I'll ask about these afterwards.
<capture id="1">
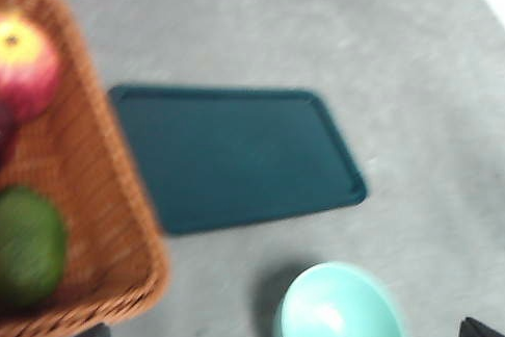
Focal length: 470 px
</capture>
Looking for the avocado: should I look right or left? left
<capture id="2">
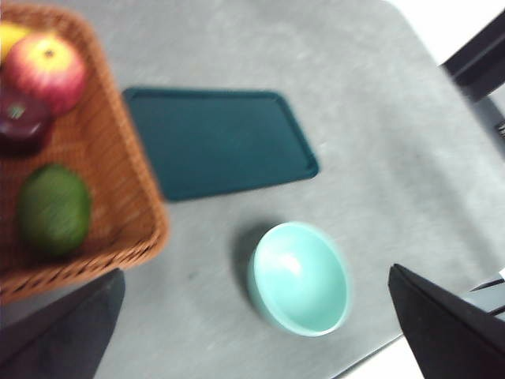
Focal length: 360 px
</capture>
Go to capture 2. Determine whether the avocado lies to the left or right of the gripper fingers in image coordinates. left
